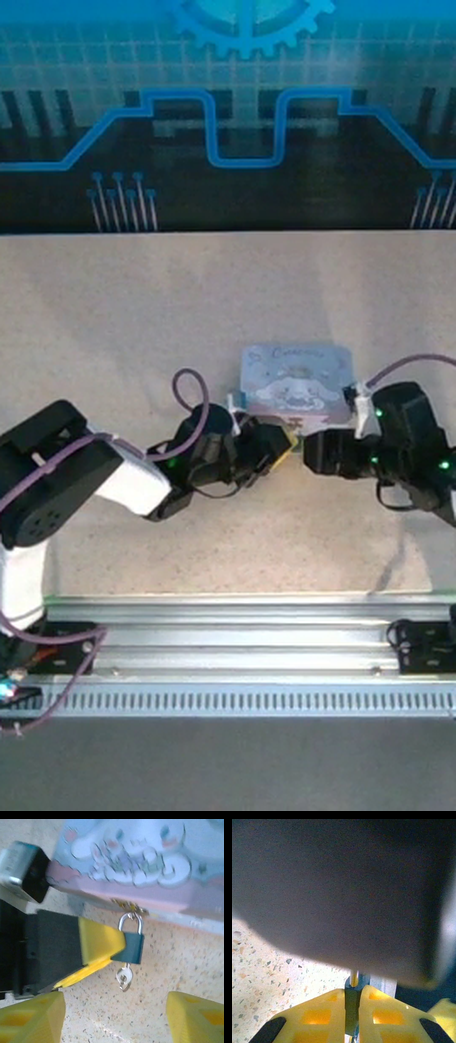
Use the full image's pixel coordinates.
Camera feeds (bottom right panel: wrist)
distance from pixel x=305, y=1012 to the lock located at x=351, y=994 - 2.2 centimeters
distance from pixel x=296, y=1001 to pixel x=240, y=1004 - 4.2 centimeters
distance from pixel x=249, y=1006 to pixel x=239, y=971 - 2.0 centimeters
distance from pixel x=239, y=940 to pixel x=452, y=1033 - 16.0 centimeters
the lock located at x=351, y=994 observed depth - 8.1 centimeters
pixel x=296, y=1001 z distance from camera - 12.0 centimeters
